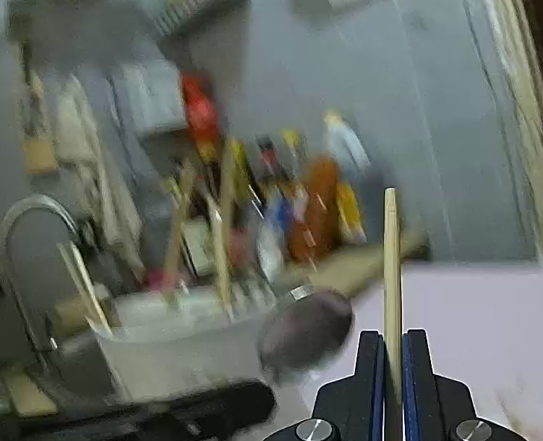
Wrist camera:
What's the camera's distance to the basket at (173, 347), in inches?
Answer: 10.2 inches
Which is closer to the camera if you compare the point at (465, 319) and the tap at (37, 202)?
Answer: the point at (465, 319)
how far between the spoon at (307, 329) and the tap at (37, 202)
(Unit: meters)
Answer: 0.619 meters
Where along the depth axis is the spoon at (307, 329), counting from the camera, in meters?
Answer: 0.175 meters
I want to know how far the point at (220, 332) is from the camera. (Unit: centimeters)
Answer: 24.5 centimeters
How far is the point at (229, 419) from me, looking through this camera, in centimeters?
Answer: 15.4 centimeters
